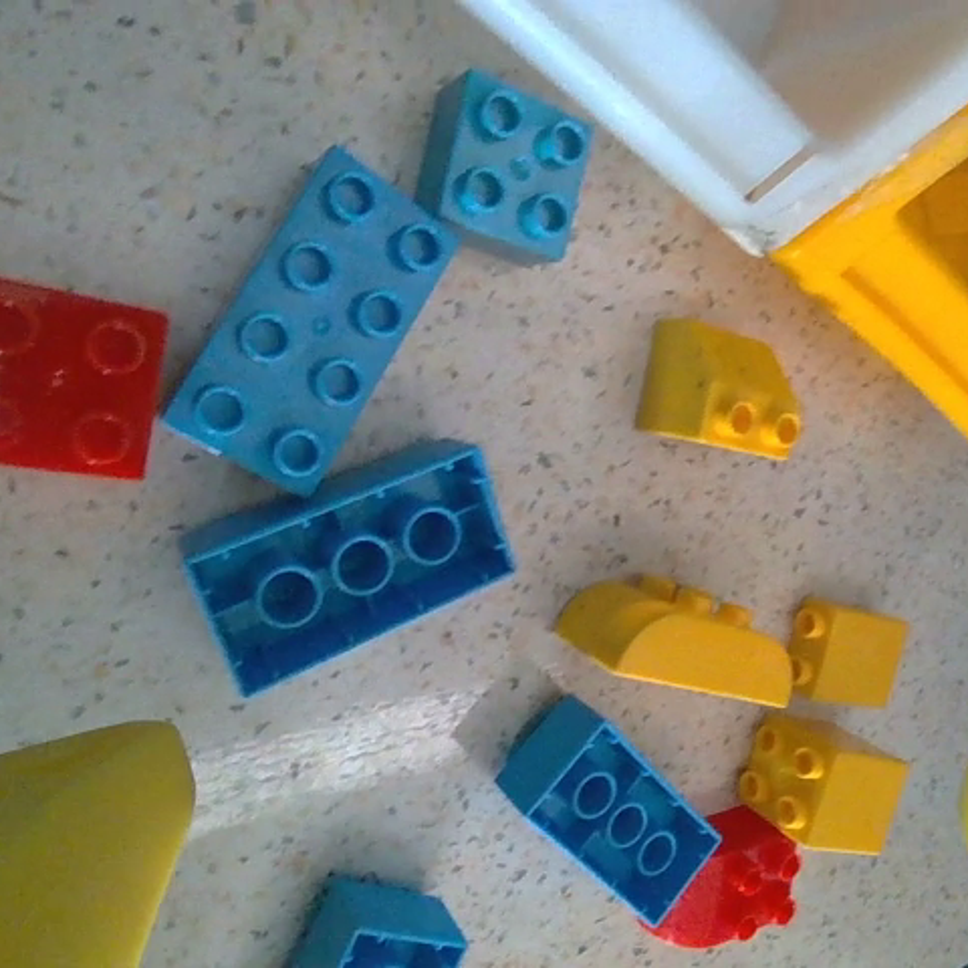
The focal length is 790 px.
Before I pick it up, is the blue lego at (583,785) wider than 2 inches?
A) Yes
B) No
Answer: B
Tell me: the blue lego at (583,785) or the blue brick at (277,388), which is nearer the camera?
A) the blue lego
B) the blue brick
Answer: B
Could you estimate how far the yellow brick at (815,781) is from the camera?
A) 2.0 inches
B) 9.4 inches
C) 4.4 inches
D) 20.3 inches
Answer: B
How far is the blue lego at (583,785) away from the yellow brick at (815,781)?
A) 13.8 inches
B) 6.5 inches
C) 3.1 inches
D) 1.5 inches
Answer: C
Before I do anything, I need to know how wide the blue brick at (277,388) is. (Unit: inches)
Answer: 1.2 inches
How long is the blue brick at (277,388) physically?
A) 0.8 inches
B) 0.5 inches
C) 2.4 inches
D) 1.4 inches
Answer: C
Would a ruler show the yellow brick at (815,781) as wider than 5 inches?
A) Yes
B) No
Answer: B
